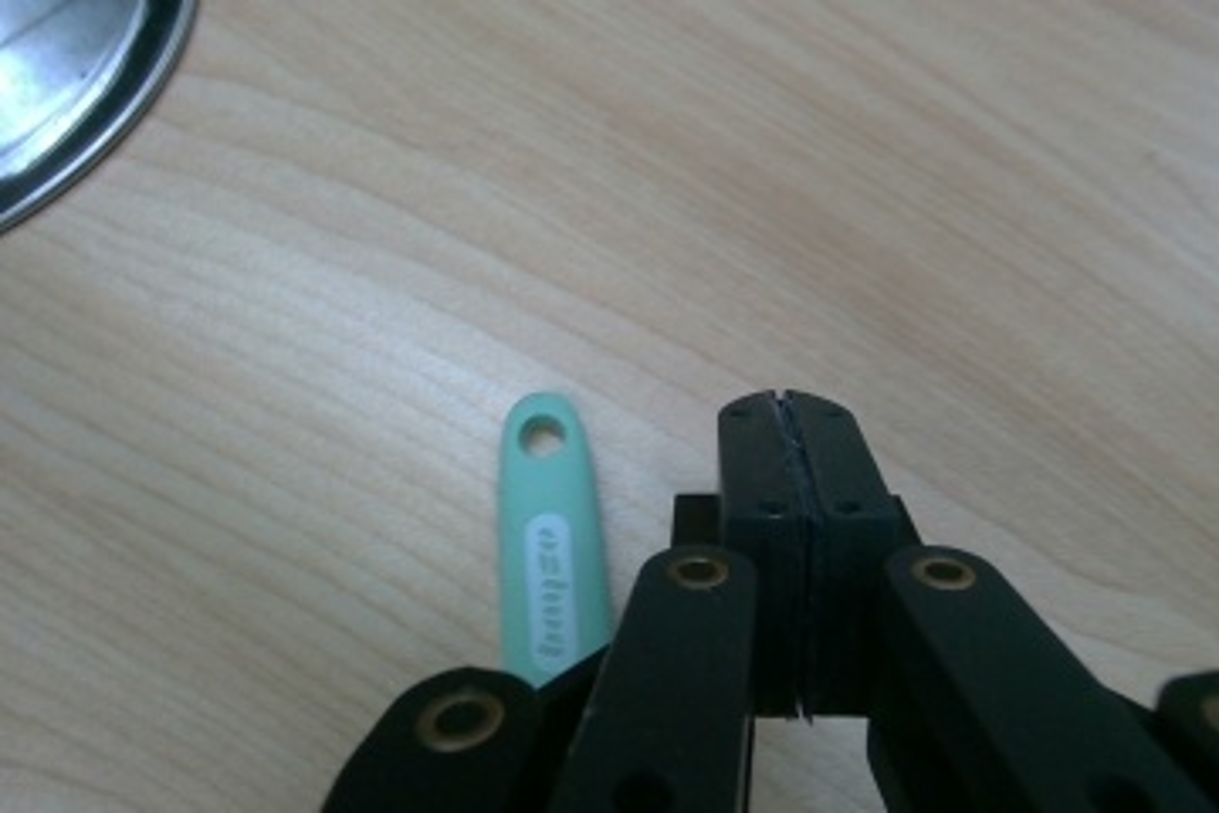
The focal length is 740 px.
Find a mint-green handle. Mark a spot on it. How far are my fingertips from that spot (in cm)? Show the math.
Where the fingertips would meet: at (774, 449), depth ≈ 11.2 cm
Mint-green handle: at (550, 547), depth ≈ 12.5 cm
Forward = object depth − fingertip depth = 12.5 − 11.2 = 1.3 cm
Right of the fingertips ≈ -3.7 cm
Down from the fingertips ≈ 1.7 cm
Straight-line distance = √(forward² + right² + down²) = √(1.3² + (-3.7)² + 1.7²) = 4.3 cm
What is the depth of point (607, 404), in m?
0.138
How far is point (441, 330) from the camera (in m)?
0.139
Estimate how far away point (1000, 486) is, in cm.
14.1
